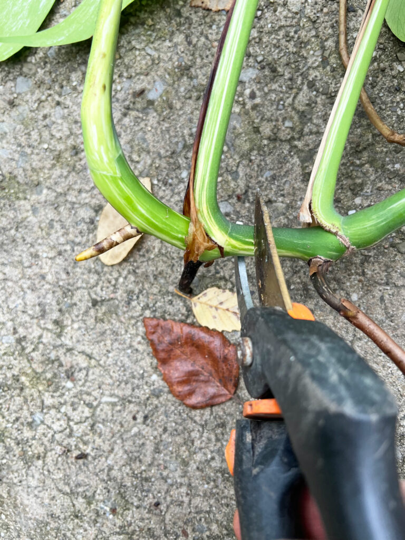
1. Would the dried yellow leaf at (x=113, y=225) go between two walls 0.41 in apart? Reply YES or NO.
NO
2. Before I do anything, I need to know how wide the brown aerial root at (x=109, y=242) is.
0.2 in
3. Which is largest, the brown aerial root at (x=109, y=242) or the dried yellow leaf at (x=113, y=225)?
the dried yellow leaf
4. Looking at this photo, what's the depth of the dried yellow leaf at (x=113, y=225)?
13.1 in
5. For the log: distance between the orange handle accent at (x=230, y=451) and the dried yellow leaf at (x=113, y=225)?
6.0 in
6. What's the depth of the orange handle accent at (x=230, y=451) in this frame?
9.6 in
